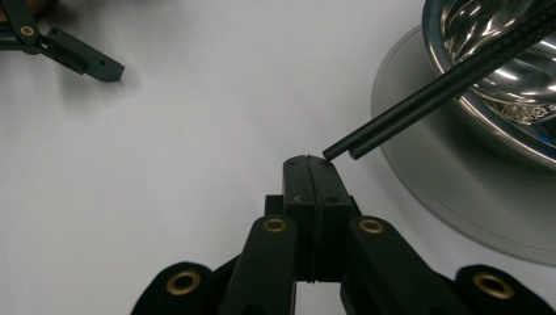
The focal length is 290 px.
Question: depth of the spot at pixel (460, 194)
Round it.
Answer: roughly 14 centimetres

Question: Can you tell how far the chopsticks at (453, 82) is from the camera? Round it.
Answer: roughly 8 centimetres

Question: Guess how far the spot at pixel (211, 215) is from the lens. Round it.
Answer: roughly 15 centimetres

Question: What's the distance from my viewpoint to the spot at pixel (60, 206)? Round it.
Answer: roughly 16 centimetres

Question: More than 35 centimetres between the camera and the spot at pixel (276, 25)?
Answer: no

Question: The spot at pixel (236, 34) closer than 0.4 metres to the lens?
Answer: yes

